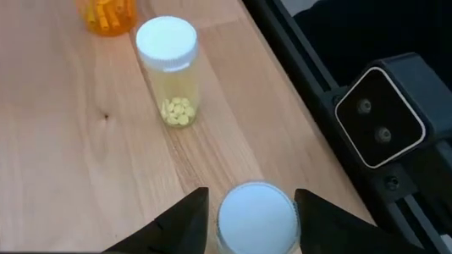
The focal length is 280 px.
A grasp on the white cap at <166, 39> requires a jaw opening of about 0.027 meters.
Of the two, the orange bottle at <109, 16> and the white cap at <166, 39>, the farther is the orange bottle.
